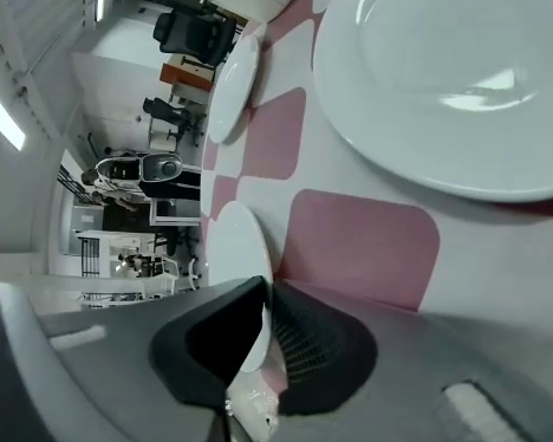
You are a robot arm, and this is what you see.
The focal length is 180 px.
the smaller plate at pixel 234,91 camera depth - 0.17 m.
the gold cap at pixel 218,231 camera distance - Can't see any gold cap.
